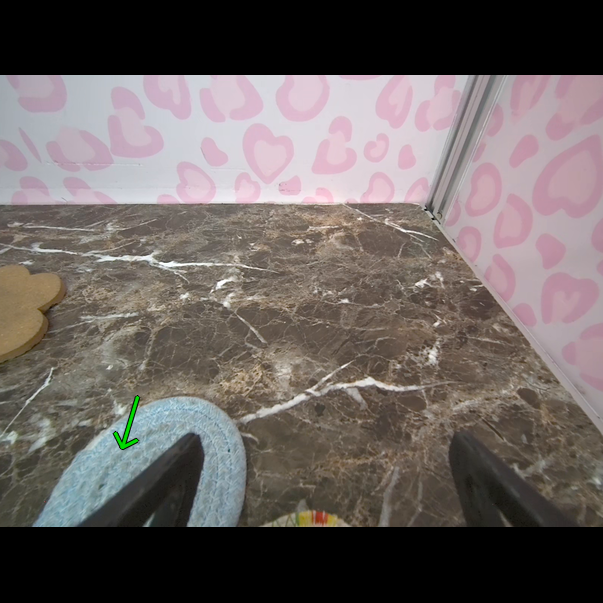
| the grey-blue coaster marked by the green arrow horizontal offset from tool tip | 123 millimetres to the left |
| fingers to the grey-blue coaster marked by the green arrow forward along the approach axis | 41 millimetres |
